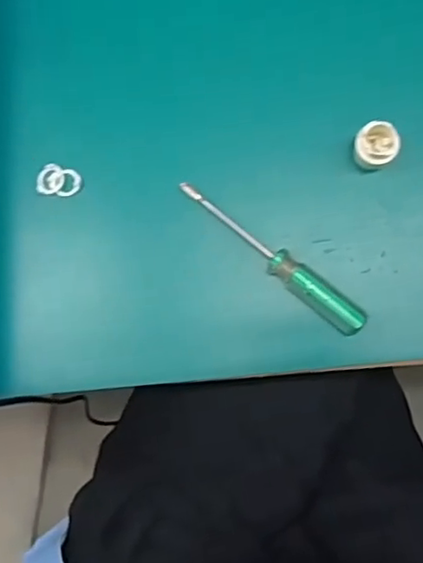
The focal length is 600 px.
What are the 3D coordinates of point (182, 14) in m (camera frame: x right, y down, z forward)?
(-0.018, -0.173, 0.377)

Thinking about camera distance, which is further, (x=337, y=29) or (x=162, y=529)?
(x=162, y=529)

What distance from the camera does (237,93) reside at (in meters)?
0.389

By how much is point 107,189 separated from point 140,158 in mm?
31

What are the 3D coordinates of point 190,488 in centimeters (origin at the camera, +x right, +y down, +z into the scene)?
(-1.3, 13.7, 40.7)

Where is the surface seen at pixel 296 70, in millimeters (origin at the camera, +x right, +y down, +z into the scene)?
(55, -138, 377)

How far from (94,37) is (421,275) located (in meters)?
0.264

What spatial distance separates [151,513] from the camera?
409mm

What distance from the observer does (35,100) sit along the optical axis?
36.3 centimetres

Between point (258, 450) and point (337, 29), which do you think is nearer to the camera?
point (337, 29)

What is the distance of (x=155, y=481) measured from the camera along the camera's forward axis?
416 mm

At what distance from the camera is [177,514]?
404 millimetres

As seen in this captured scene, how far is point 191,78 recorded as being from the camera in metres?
0.389

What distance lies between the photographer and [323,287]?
0.977ft

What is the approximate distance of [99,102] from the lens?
0.381 metres

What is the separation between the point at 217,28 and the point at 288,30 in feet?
0.152

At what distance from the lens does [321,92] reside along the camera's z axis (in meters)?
0.378

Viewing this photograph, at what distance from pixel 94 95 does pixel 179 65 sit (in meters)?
0.059

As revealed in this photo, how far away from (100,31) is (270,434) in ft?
0.943
